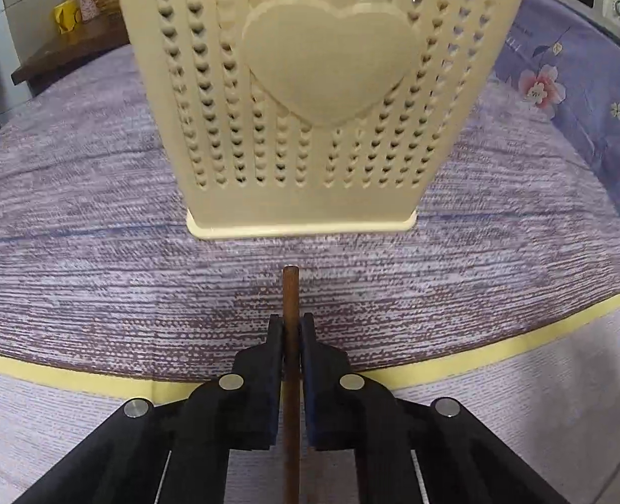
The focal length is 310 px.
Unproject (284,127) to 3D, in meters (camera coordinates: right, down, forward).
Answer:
(-0.009, -0.047, 0.110)

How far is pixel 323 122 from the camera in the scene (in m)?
0.11

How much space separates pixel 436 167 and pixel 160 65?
4.98 inches

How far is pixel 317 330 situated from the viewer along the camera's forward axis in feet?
0.46

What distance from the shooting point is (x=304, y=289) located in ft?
0.49

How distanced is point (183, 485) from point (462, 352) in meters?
0.14

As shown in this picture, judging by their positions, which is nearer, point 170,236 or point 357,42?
point 357,42

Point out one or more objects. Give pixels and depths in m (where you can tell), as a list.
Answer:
- brown chopstick (290,289)
- cream holder (305,108): 0.101 m

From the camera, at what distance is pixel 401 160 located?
132 millimetres

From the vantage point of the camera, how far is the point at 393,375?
13.0cm

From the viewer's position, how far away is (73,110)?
0.23 meters

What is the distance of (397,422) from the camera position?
2.52 inches

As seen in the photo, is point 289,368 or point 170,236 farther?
point 170,236

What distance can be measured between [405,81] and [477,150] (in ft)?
0.60

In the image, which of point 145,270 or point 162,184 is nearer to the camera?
point 145,270

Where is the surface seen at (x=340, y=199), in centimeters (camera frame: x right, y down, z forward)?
(1.5, -2.6, 15.0)

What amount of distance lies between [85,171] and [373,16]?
0.22 metres

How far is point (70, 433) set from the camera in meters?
0.09
